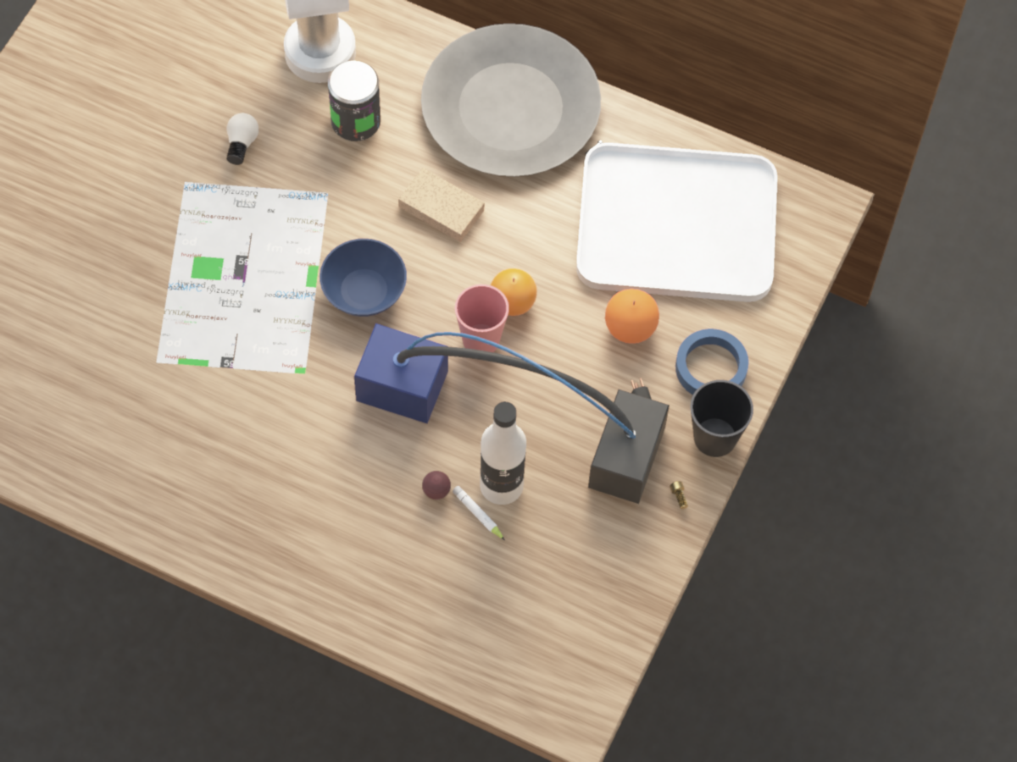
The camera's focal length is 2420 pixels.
Seen from the camera, the surface at (563, 222) lies at a depth of 352 centimeters.
The depth of the ball seen at (436, 485) is 329 centimeters.
From the lens, the marker seen at (477, 511) is about 330 centimeters away.
As far as I can tell, the bulb seen at (241, 136) is 353 centimeters from the camera.
The surface at (464, 8) is at a depth of 413 centimeters.
The estimated depth of the bottle seen at (502, 456) from the camera is 319 centimeters.
